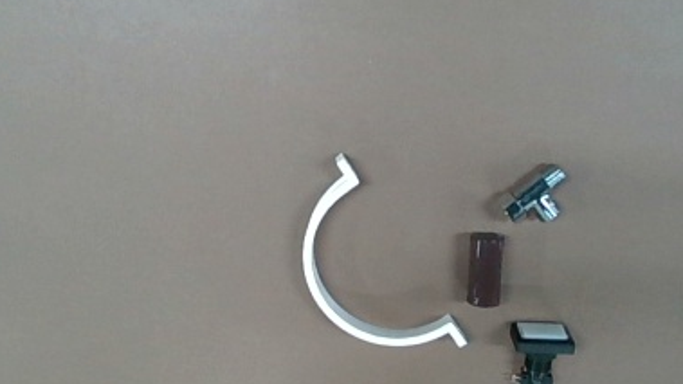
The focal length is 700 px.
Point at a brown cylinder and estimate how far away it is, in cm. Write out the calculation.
Location: (483, 282)
Opposite edges: (481, 307), (488, 233)
Apparent size = sqrt((488 - 481)^2 + (307 - 233)^2) = 74 px
Actual size ≈ 6.5 cm
Depth = focal length * actual size / apparent size = 700 * 6.5 / 74 = 61.5 cm
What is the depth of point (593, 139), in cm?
59.6
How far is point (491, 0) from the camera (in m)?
0.579
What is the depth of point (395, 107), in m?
0.600
